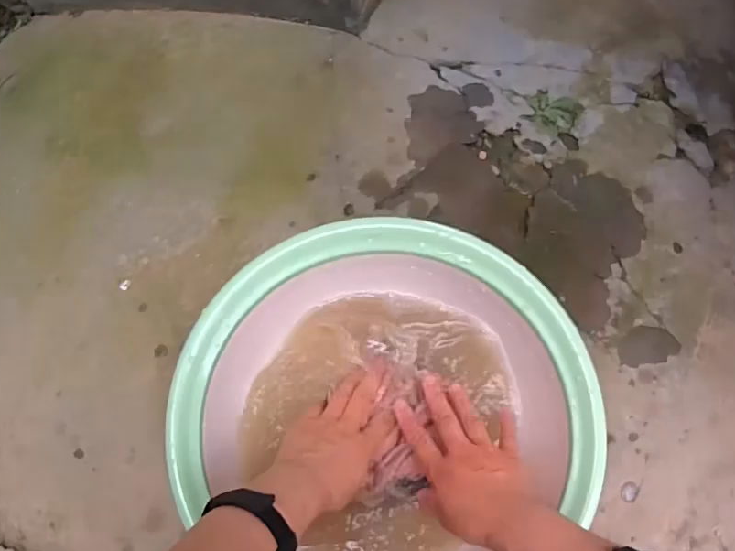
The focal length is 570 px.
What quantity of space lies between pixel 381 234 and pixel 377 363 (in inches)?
5.02

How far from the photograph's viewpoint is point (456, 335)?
54.8cm

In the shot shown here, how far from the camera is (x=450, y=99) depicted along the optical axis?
2.322 ft

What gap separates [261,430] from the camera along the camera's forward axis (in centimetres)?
53.2

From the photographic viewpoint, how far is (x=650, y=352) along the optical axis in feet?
1.937

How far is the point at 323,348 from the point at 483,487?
0.221 m

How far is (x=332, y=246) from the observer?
50.7 centimetres

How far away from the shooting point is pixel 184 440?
1.453 feet

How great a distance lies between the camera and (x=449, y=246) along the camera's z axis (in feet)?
1.657

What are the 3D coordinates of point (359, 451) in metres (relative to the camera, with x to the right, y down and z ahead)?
(-0.011, 0.155, 0.491)

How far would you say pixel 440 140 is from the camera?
688 mm

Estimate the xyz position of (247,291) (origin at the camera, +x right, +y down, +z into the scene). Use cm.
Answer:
(-10.4, 1.2, 48.5)

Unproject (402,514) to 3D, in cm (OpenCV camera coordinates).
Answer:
(2.7, 22.8, 51.2)

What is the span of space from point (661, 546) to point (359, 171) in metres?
0.560

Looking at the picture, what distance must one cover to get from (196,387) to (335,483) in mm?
142

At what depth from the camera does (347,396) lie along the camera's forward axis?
1.723ft
